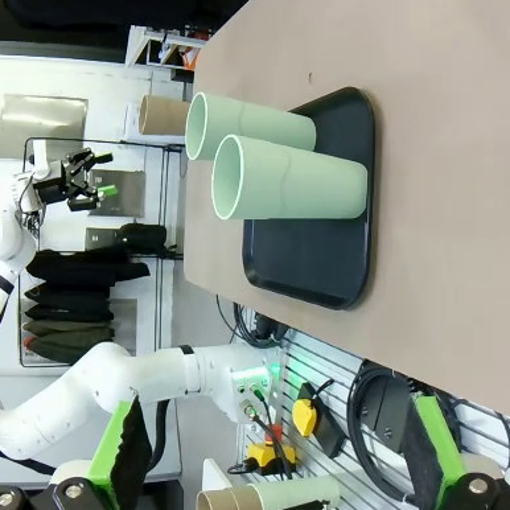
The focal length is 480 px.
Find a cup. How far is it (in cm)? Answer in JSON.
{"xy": [216, 116], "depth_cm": 54.4}
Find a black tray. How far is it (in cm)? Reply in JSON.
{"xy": [309, 260], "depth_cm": 63.6}
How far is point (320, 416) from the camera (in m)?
0.855
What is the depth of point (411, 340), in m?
0.455
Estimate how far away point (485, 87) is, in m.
0.365
